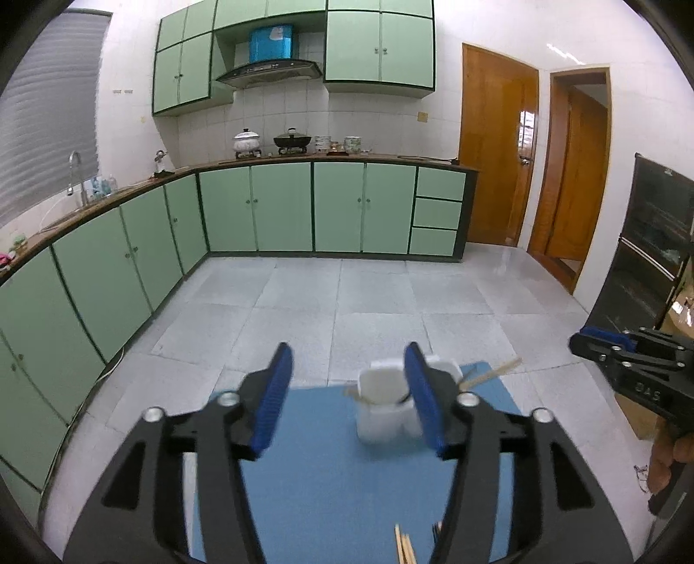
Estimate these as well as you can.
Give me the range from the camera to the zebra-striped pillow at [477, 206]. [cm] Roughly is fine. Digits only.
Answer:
Zebra-striped pillow not visible.
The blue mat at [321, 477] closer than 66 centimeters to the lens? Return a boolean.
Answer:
True
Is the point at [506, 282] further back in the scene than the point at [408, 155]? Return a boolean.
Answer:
False
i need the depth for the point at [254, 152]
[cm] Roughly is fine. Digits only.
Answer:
190
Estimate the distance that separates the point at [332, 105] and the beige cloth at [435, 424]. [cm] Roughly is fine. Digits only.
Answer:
Not visible.
